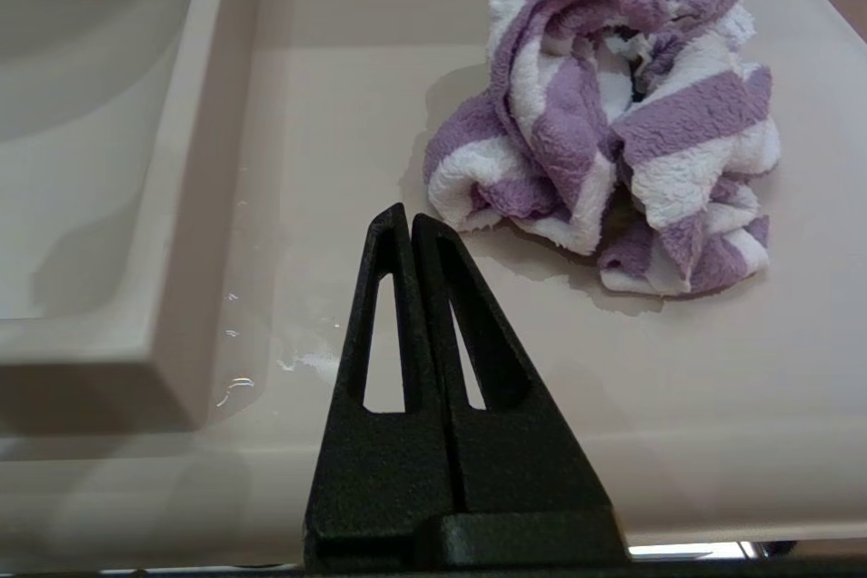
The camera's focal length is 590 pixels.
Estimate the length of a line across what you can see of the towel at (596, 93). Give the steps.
True span ≈ 13.5 cm
Opposite edges: (487, 51), (776, 164)
Span in pixels = √((776 − 487)² + (164 − 51)²) = 310 px
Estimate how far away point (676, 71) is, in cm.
23.3
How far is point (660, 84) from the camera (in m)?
0.248
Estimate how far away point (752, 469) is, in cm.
20.1
